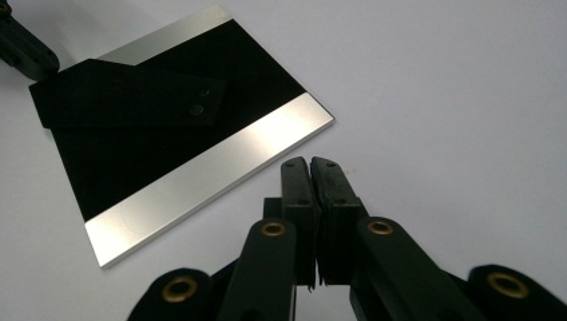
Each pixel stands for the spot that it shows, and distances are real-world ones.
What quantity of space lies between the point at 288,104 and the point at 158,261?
0.408 ft

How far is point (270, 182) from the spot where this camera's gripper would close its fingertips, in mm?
65

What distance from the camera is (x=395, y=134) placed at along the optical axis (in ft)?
0.62

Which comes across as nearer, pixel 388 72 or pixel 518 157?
pixel 518 157

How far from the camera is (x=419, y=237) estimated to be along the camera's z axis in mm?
157

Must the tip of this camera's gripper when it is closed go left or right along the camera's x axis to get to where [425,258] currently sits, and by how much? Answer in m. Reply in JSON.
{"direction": "right", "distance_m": 0.020}

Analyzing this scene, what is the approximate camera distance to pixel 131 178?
178 mm

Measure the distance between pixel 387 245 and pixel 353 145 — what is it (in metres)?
0.13

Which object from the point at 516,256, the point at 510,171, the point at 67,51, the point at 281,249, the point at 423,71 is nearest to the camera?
the point at 281,249

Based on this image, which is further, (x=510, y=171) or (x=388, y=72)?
(x=388, y=72)

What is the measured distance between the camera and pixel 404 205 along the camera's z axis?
0.17 m

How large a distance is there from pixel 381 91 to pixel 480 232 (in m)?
0.11

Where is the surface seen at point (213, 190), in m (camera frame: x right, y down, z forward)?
(-0.042, 0.018, 0.174)

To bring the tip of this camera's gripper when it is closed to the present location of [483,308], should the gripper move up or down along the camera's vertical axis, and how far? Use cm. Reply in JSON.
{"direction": "down", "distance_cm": 2.0}

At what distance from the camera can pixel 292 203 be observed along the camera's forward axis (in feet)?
0.25

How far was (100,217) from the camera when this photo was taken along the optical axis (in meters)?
0.17

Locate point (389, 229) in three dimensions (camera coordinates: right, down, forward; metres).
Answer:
(0.026, 0.017, 0.070)

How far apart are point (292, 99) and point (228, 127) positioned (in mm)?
48

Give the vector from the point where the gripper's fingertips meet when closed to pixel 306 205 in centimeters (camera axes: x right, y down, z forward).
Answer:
(-0.3, 0.5, -3.6)

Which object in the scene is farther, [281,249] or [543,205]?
[543,205]

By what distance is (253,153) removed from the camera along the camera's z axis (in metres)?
0.18

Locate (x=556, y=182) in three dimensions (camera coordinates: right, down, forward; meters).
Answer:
(0.161, 0.013, 0.169)

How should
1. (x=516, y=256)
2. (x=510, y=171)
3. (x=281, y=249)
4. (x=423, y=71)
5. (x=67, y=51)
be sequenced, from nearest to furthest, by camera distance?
(x=281, y=249), (x=516, y=256), (x=510, y=171), (x=423, y=71), (x=67, y=51)

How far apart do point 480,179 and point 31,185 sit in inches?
10.88

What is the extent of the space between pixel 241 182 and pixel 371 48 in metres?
0.14

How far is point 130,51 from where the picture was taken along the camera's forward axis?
0.772 feet

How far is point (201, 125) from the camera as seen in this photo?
19.4 cm
